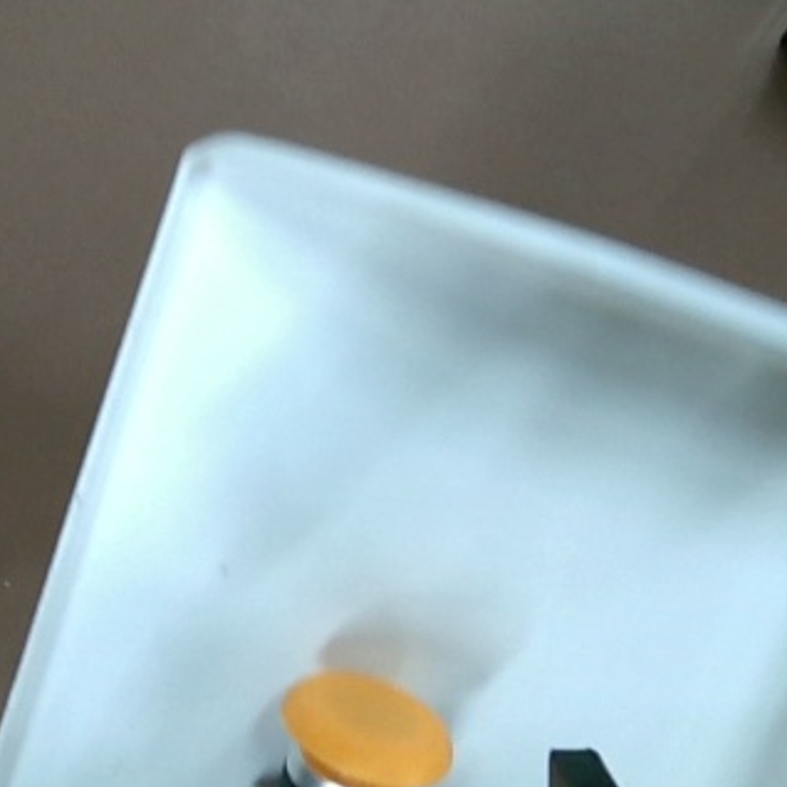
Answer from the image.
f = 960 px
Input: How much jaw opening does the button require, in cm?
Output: 3.7 centimetres
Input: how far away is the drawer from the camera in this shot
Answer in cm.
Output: 21.4 centimetres
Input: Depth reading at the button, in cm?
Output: 19.5 centimetres
